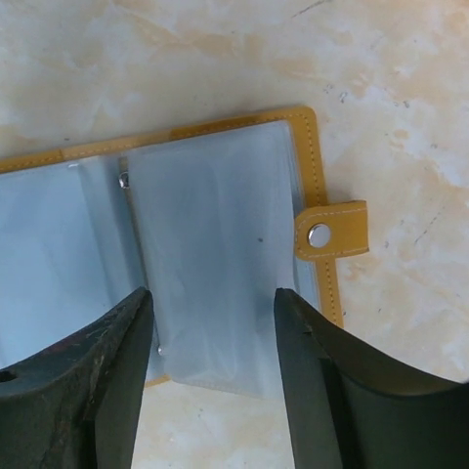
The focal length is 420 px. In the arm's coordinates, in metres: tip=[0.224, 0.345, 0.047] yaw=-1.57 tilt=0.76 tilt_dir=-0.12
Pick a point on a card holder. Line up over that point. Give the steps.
Card holder: at (161, 210)
Spot straight below the gripper: (211, 283)
Error right in the image ≈ -0.019 m
Error up in the image ≈ 0.029 m
Image right, in the arm's axes = (cos(yaw), sin(yaw)) = (cos(-1.57), sin(-1.57)) = (0.001, -1.000)
Image up, in the arm's axes = (-sin(yaw), cos(yaw)) = (1.000, 0.001)
Move = error right × image right + error up × image up = -0.019 × (0.001, -1.000) + 0.029 × (1.000, 0.001) = (0.029, 0.019) m
Target = tip + move = (0.224, 0.345) + (0.029, 0.019) = (0.253, 0.364) m
Length of the move = √(0.029² + 0.019²) = 0.035 m
Lined up before the move (within 0.02 m)? 0.035 ≥ 0.02, so no
